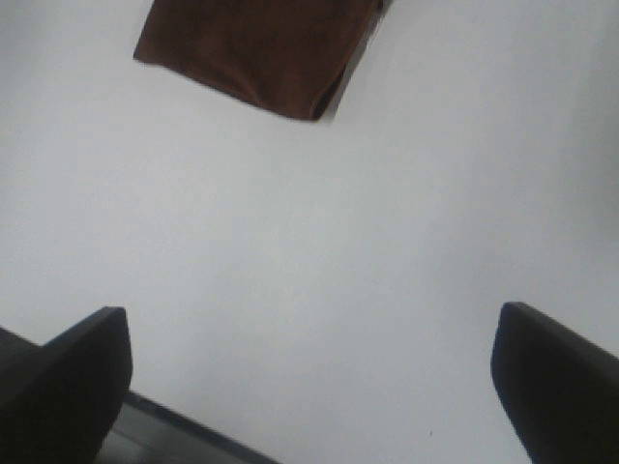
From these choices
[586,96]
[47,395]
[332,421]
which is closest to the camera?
[47,395]

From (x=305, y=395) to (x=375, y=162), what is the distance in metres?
0.189

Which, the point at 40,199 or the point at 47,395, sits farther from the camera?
the point at 40,199

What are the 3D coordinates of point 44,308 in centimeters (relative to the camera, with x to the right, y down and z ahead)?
(-23.6, 8.3, 43.3)

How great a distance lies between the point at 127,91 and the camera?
402 millimetres

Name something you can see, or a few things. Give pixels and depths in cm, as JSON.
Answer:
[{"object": "towel", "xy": [255, 49], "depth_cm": 37.3}]

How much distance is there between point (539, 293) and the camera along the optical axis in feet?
1.108

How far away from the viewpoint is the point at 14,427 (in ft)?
0.246

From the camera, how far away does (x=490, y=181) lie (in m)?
0.342

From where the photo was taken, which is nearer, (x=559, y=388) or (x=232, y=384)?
(x=559, y=388)

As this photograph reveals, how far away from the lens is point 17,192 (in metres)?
0.432

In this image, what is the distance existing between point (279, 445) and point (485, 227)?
23.3cm

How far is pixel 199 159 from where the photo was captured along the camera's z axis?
1.281 feet

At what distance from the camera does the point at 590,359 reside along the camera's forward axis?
9.0cm

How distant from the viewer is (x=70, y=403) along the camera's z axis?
0.092 meters

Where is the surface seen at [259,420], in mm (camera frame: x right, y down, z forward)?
(-40, 165, 391)

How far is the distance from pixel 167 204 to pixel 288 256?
0.363 feet

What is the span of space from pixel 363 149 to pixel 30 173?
0.293m
